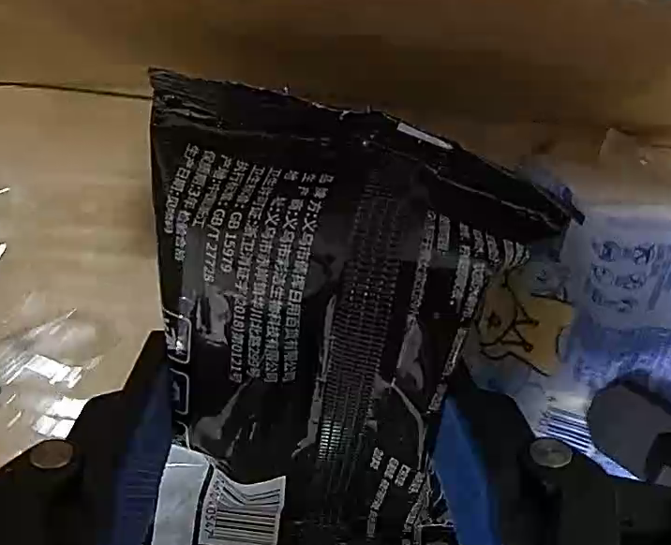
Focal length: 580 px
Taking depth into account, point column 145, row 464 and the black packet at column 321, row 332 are 39 millimetres apart.
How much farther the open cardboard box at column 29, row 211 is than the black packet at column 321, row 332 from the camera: 65 millimetres.
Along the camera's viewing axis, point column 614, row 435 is 128 millimetres out.
